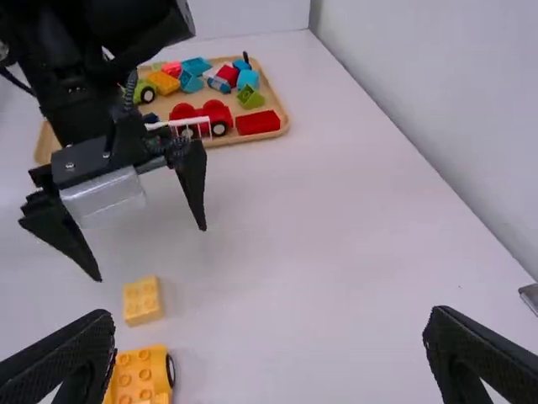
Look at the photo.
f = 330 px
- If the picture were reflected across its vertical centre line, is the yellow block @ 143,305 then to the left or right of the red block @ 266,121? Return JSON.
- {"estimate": "right"}
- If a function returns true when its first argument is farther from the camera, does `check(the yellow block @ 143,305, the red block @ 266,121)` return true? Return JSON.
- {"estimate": "no"}
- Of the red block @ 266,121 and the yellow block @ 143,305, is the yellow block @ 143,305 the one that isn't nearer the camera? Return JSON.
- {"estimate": "no"}
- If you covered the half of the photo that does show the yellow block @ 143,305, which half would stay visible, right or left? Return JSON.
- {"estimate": "right"}
